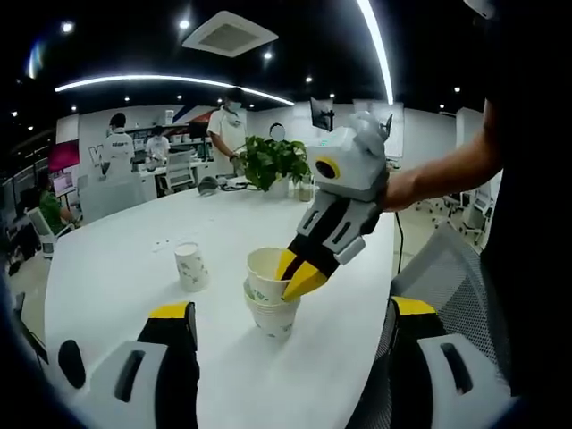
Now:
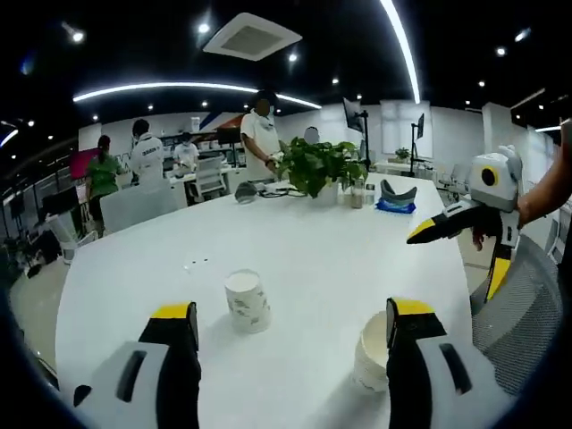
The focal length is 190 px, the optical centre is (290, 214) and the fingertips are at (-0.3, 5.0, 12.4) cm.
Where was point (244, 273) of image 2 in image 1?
[189, 244]
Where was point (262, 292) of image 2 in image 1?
[199, 258]
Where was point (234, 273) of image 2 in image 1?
[182, 245]
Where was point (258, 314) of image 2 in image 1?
[197, 274]
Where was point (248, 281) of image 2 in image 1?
[190, 249]
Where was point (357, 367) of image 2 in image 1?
[253, 311]
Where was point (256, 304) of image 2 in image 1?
[195, 266]
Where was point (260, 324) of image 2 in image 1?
[199, 284]
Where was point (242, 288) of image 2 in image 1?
[185, 253]
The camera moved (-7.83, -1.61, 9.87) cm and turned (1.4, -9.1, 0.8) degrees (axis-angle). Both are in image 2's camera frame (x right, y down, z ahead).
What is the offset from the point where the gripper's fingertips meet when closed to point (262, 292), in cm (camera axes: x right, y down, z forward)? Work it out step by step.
Match in image 1: (199, 258)
Lens distortion: small
With the camera's turn undone = (199, 258) rotated by (-1.4, 9.1, -0.8) degrees = (234, 261)
Disparity in y = 261 - 292 = -31 px
Pixels from centre = 261 - 214 = 47 px
Depth = (focal length * move down - pixels from centre * move ahead) / disparity = (190 * (-1.61) - 47 * 9.87) / (-31) = (-305.9 - 463.89) / (-31) = -769.79 / (-31) = 24.8 cm
Right of the camera ~ -3.9 cm
Down from the camera ~ 11.1 cm
From the fingertips = (right, down, depth) - fingertips = (-3.9, 11.1, 24.8) - (-0.3, 5.0, 12.4) = (-3.6, 6.1, 12.4) cm
Would closing now pinch that exact spot? no
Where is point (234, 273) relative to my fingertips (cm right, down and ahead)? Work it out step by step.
Match in image 1: (182, 245)
Lens distortion: significant, but it mostly cancels in the depth
With the camera's turn undone = (182, 245) rotated by (-1.4, 9.1, -0.8) degrees = (219, 249)
Disparity in y = 249 - 273 = -24 px
Pixels from centre = 249 - 214 = 35 px
Depth = (focal length * move down - pixels from centre * move ahead) / disparity = (190 * (-1.61) - 35 * 9.87) / (-24) = (-305.9 - 345.45) / (-24) = -651.35 / (-24) = 27.1 cm
Right of the camera ~ -8.5 cm
Down from the camera ~ 9.2 cm
From the fingertips = (right, down, depth) - fingertips = (-8.5, 9.2, 27.1) - (-0.3, 5.0, 12.4) = (-8.2, 4.2, 14.7) cm
Would closing now pinch that exact spot? no
